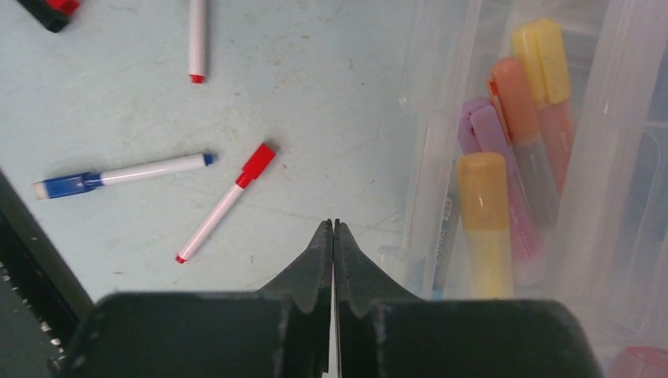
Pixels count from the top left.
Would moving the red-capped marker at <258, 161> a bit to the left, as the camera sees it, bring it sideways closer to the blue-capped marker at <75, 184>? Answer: yes
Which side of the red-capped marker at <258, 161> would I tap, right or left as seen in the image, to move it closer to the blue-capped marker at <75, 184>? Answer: right
